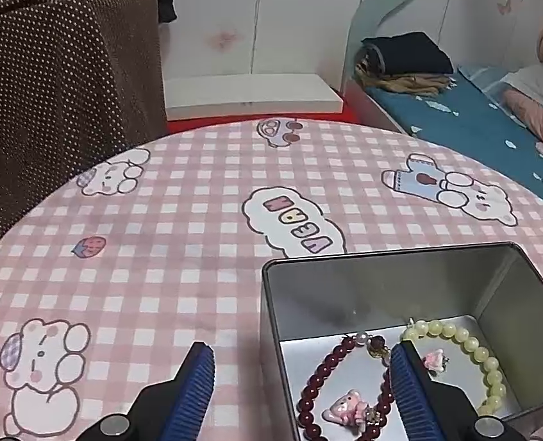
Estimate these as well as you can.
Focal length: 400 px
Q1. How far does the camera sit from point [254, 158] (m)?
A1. 0.375 m

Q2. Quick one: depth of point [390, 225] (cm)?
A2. 30.7 cm

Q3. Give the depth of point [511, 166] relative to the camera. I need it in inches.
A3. 39.5 in

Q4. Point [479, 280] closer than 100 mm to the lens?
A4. no

